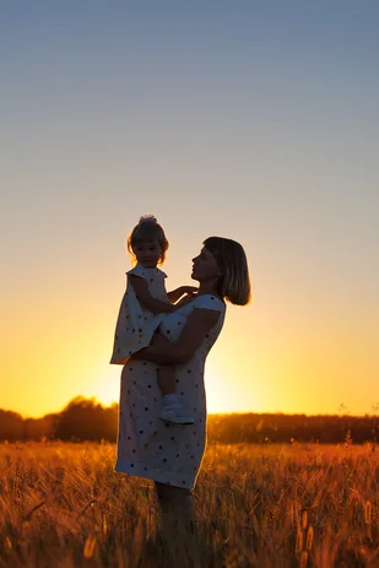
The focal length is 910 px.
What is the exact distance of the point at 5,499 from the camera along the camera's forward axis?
203 inches

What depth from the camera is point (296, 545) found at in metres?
3.94

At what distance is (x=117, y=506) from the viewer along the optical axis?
17.7 feet

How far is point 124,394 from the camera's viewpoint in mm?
5691

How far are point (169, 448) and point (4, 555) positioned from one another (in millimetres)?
1798

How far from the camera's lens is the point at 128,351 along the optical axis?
5570mm

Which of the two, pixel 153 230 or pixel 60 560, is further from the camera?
pixel 153 230

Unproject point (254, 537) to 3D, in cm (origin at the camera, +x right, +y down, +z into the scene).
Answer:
(32, 124, 443)

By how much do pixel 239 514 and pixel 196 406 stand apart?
3.19ft

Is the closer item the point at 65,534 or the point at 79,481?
the point at 65,534

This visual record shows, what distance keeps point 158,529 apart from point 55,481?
2031 mm

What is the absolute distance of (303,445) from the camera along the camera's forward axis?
1120 cm

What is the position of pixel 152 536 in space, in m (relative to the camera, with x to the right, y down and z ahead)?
(-0.18, 1.24, 4.47)

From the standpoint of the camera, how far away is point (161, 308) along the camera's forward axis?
18.6 feet

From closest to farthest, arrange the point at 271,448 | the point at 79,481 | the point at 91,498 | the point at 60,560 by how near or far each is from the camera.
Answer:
the point at 60,560 < the point at 91,498 < the point at 79,481 < the point at 271,448

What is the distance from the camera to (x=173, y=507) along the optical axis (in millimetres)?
5461

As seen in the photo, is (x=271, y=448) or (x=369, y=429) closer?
(x=271, y=448)

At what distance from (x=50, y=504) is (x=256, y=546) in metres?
1.32

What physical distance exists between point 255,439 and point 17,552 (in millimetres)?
13232

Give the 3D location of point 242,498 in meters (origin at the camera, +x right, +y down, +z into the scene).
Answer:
(0.33, 1.35, 5.72)

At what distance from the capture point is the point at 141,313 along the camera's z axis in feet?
18.6

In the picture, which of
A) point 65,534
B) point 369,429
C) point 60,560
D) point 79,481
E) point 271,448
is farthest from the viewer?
point 369,429

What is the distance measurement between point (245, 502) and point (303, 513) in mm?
937
